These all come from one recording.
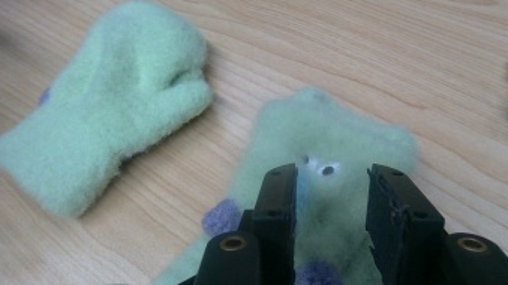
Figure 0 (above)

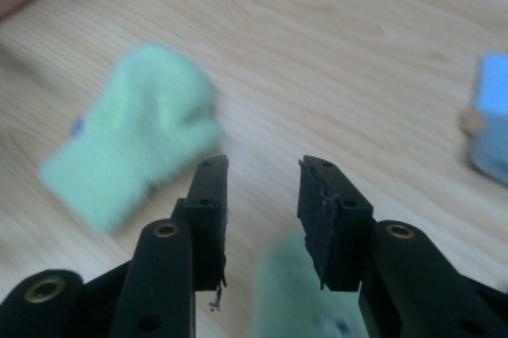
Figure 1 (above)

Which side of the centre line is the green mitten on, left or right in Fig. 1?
Left
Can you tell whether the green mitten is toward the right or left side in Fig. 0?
Left
